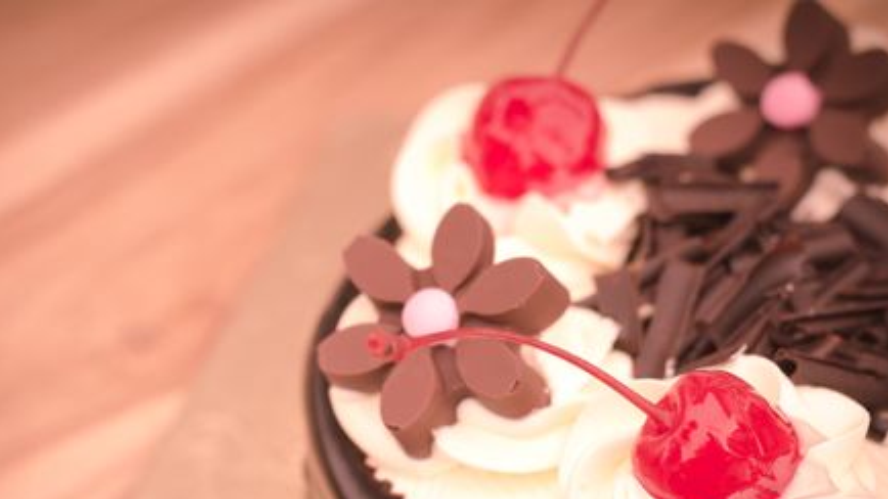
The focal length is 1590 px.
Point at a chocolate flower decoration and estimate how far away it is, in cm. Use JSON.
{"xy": [440, 311], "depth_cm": 21.9}
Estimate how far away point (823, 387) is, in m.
0.22
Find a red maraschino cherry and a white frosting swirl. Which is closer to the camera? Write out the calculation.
Red maraschino cherry: pixel (680, 430), depth ~ 20.2 cm
White frosting swirl: pixel (535, 215), depth ~ 23.9 cm
Depths: 20.2 < 23.9
Answer: red maraschino cherry
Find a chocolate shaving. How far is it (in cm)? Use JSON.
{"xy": [670, 318], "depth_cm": 22.8}
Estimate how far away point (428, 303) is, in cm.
22.0
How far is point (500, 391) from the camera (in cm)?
21.4
